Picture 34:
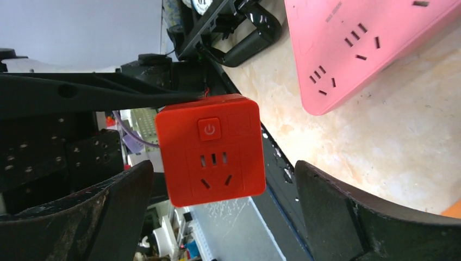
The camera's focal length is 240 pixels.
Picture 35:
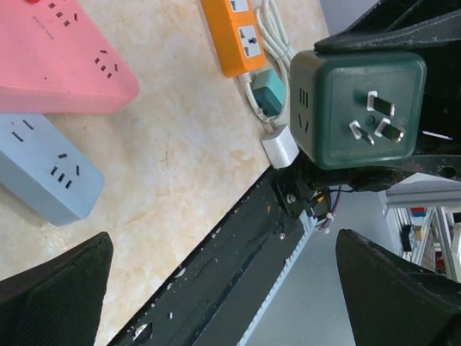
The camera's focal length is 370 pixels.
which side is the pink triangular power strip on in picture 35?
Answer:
Left.
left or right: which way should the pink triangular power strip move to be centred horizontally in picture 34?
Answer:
Left.
